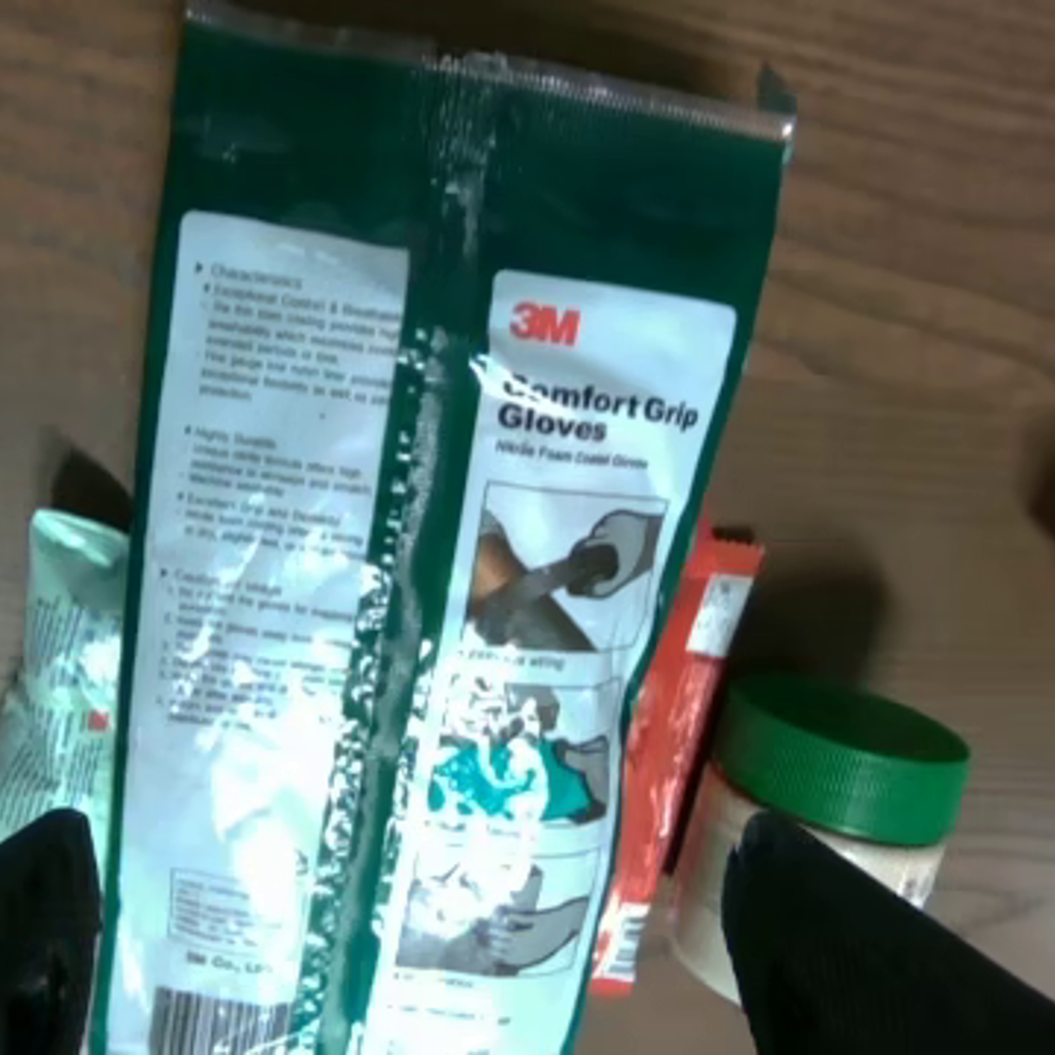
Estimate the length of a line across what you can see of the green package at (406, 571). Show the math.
Real span ≈ 13.1 cm
Edges: (139, 526), (662, 615)
Span in pixels = √((662 - 139)² + (615 - 526)²) = 531 px
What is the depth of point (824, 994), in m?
0.075
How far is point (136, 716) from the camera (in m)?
0.231
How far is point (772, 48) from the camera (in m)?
0.255
